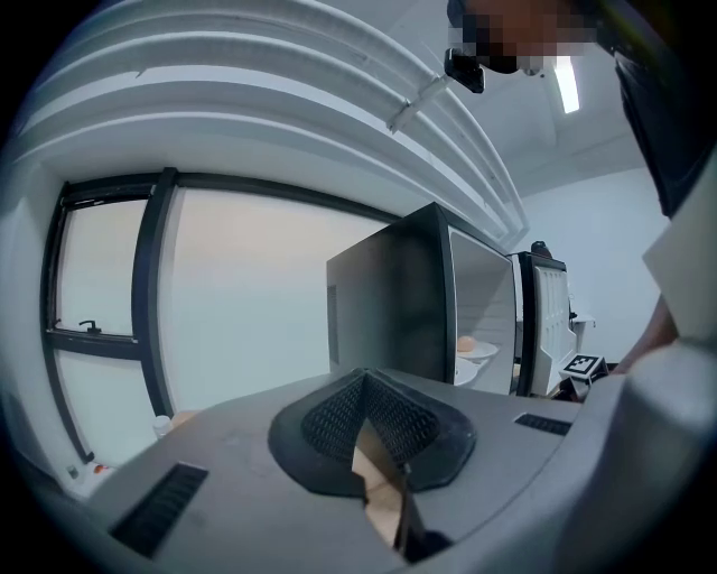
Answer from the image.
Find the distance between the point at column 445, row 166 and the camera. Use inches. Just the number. 39.9
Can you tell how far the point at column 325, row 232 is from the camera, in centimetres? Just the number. 99.2
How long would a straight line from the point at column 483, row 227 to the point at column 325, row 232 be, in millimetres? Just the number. 2050
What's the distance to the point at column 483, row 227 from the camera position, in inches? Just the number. 73.1
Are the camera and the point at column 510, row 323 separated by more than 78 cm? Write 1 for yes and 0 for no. 0
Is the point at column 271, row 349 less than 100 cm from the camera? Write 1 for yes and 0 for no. 1
